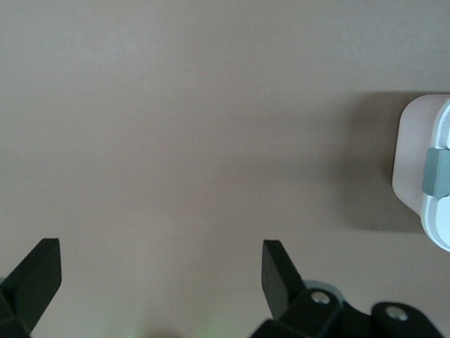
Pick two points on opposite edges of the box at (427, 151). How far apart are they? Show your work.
True span: about 21.3 cm
Edges: (427, 95), (427, 235)
Span in pixels = 235 - 95 = 140 px
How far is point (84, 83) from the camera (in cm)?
62.3
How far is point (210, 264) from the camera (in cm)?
66.5
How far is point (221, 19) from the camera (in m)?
0.591
